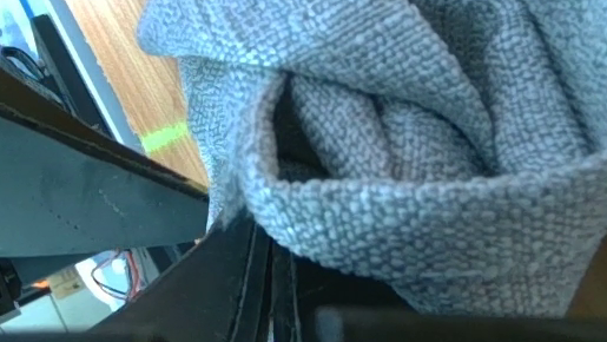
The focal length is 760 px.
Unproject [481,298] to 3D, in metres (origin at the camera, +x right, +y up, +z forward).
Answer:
(0.019, -0.014, 0.085)

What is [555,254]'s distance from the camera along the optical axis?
0.08 metres

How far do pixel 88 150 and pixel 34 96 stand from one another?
0.02 m

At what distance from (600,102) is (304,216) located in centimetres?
3.3

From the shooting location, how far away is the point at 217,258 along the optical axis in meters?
0.10

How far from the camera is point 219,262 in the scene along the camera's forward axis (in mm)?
99

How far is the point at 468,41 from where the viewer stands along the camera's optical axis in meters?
0.09

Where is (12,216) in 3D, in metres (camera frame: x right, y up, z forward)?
(-0.072, -0.011, 0.186)

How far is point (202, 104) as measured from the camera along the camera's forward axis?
115mm

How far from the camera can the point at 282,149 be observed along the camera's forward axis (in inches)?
3.71

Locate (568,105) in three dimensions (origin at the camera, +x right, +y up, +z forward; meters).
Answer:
(0.029, 0.007, 0.083)

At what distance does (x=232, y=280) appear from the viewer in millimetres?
93

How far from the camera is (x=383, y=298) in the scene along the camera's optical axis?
0.283 feet

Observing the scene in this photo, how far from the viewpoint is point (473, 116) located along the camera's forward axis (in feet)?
0.28
